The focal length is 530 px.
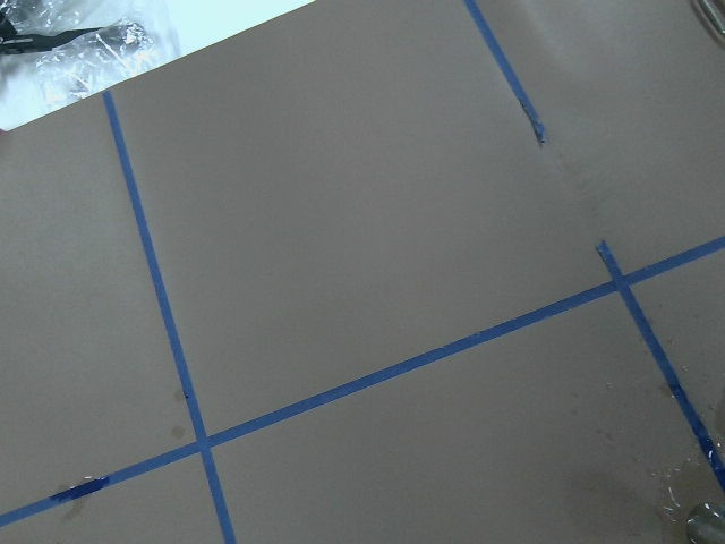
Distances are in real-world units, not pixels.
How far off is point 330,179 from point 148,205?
18.9 centimetres

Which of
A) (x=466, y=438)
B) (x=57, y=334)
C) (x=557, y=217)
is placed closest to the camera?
(x=466, y=438)

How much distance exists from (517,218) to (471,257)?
0.056m

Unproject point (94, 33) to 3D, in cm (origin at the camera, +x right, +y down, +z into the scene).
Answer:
(-34.7, -31.2, 67.8)

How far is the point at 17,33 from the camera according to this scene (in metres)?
0.682

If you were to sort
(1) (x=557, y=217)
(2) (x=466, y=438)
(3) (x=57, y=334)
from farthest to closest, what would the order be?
(3) (x=57, y=334) → (1) (x=557, y=217) → (2) (x=466, y=438)

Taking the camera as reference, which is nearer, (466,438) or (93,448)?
(466,438)

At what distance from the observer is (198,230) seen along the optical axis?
52.6 centimetres

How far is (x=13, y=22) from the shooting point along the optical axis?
680 millimetres

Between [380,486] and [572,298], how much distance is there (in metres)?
0.235

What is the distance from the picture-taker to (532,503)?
17.04 inches

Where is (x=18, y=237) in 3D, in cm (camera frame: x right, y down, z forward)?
(-36.1, -3.9, 55.0)

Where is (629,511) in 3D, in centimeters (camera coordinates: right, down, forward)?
(21.4, 19.1, 42.3)

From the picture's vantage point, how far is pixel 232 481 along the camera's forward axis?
1.534 feet

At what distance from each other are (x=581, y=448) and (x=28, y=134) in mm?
640

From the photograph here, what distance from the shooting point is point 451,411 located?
1.500 feet

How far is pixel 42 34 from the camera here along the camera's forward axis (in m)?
0.678

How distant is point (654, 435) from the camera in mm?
433

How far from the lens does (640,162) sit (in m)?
0.486

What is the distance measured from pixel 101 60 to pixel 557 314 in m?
0.628

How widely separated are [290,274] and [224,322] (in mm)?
77

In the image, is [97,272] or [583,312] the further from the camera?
[97,272]

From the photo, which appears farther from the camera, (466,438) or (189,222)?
(189,222)
